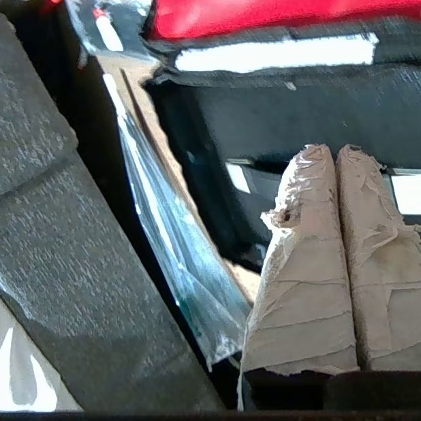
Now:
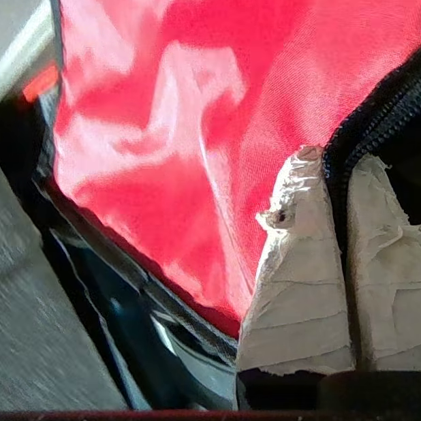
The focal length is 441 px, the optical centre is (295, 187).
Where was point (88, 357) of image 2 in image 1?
[126, 250]
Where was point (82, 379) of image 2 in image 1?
[122, 270]
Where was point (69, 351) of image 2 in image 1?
[109, 244]
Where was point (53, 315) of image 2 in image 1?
[92, 211]
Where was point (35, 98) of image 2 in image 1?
out of view
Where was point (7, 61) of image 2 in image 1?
out of view
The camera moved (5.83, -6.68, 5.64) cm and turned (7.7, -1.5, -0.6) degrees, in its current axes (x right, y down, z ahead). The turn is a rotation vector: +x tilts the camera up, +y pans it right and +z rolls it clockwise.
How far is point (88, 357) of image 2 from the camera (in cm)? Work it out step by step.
In image 1: (126, 250)
Lens distortion: small
With the camera's turn undone = (126, 250) rotated by (-7.7, 1.5, 0.6) degrees = (134, 309)
Parallax in y = 309 - 357 = -48 px
Pixels from centre = 309 - 187 = 122 px
Depth = (focal length × move down - pixels from centre × move ahead) / parallax = (441 × (-6.68) - 122 × 5.64) / (-48) = (-2945.88 - 688.08) / (-48) = -3633.96 / (-48) = 75.7 cm
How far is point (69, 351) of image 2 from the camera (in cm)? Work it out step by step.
In image 1: (109, 244)
Lens distortion: small
With the camera's turn undone = (109, 244) rotated by (-7.7, 1.5, 0.6) degrees = (117, 303)
Parallax in x = 117 - 69 = 48 px
Pixels from centre = 117 - 295 = -178 px
Depth = (focal length × move right - pixels from centre × move ahead) / parallax = (441 × 5.83 - (-178) × 5.64) / 48 = (2571.03 - (-1003.92)) / 48 = 3574.95 / 48 = 74.5 cm
